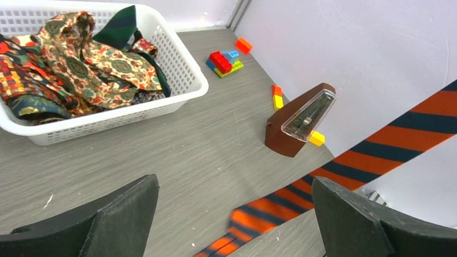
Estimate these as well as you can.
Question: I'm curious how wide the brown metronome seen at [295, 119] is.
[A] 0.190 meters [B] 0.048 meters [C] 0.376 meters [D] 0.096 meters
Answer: [D]

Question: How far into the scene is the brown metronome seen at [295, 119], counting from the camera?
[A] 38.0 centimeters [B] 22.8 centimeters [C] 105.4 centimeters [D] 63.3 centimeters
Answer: [D]

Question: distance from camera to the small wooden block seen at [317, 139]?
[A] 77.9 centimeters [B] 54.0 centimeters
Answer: [A]

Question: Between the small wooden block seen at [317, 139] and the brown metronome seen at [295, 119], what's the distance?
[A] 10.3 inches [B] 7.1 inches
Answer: [B]

